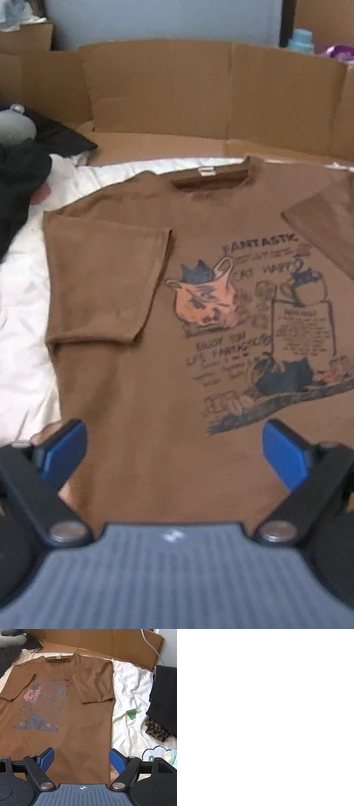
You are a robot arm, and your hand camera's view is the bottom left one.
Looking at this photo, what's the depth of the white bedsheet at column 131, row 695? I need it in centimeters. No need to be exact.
approx. 47 cm
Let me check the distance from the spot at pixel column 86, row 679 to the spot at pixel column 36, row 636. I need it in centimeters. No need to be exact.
approx. 63 cm
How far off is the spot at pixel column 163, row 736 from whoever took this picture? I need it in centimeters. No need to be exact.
approx. 37 cm
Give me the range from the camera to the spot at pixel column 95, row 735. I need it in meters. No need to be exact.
approx. 0.40 m
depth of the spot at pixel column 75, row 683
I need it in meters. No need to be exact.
approx. 0.50 m
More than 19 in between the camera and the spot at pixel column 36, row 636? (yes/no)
yes
